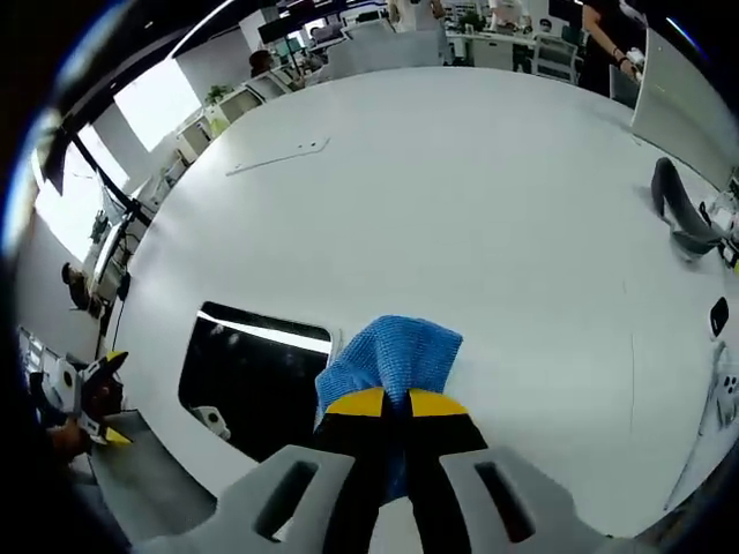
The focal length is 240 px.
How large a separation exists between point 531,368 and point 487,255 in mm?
121

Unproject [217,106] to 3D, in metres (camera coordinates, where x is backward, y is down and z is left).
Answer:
(-2.266, -2.607, 2.481)

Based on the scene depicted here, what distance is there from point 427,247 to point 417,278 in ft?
0.126

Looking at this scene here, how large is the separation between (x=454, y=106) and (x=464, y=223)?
34.8 cm

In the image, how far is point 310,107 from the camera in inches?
22.35

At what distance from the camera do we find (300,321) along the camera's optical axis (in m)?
0.239

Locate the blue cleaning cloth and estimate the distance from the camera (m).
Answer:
(390,358), 0.108 m

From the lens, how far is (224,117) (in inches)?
95.05

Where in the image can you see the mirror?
(248, 375)

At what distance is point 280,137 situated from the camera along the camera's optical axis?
1.618 ft

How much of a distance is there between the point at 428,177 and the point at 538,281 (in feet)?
0.638

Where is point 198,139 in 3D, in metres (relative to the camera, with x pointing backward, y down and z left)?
(-3.033, -2.735, 3.575)

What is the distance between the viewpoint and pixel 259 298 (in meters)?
0.266

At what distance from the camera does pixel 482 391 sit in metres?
0.177

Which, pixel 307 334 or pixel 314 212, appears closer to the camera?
pixel 307 334

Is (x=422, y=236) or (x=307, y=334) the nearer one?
(x=307, y=334)

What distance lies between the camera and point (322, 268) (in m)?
0.266

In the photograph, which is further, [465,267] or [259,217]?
[259,217]

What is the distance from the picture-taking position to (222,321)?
0.847 ft
